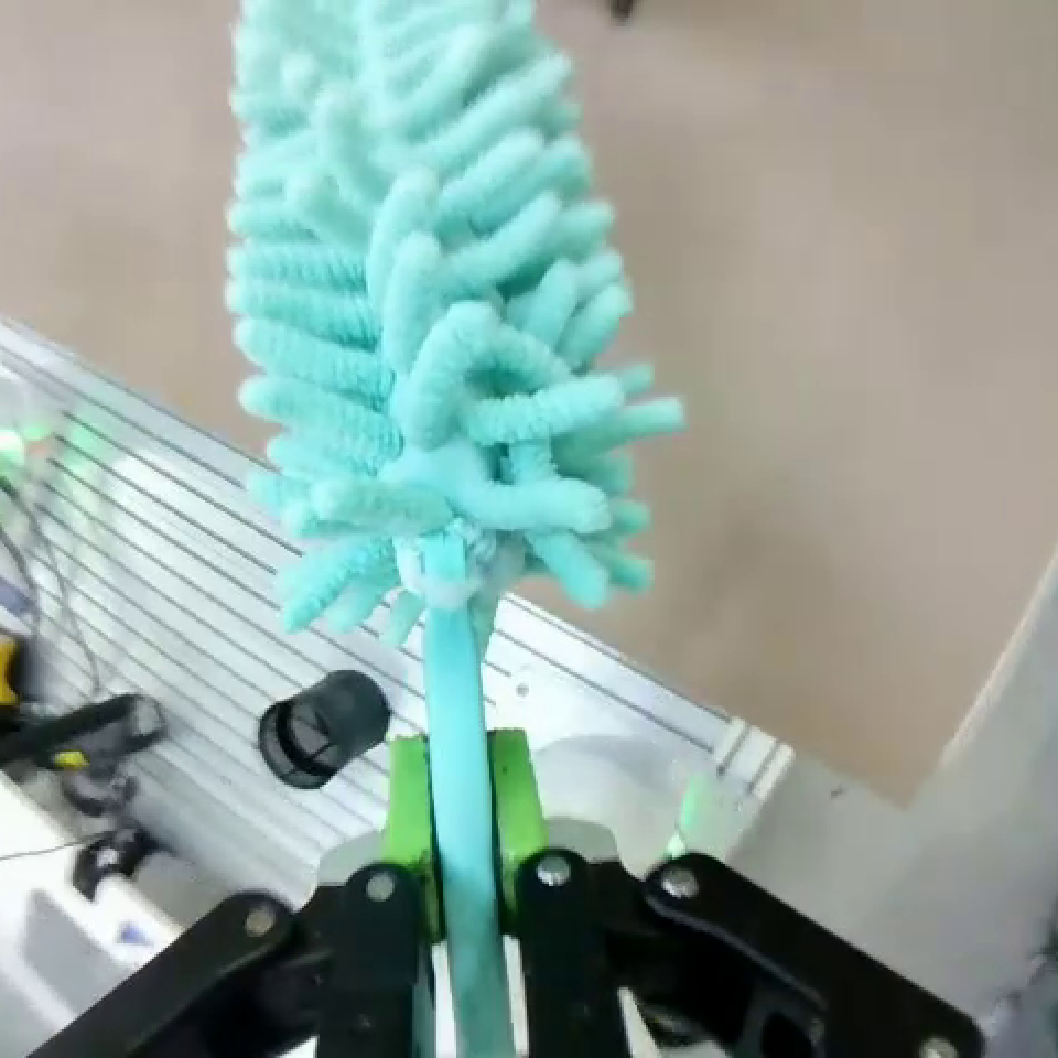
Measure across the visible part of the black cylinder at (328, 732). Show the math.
True size ≈ 6.2 cm
Endpoints: (300, 695), (349, 760)
Apparent size = sqrt((349 - 300)^2 + (760 - 695)^2) = 81 px
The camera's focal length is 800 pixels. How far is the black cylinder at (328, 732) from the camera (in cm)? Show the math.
Distance = focal length * true size / apparent size = 800 * 6.2 / 81 = 61.2 cm
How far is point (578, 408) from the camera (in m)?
0.112
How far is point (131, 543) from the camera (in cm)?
74.9
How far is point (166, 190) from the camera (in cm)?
57.4
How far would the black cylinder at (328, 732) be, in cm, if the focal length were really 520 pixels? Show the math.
Distance = focal length * true size / apparent size = 520 * 6.2 / 81 = 39.8 cm
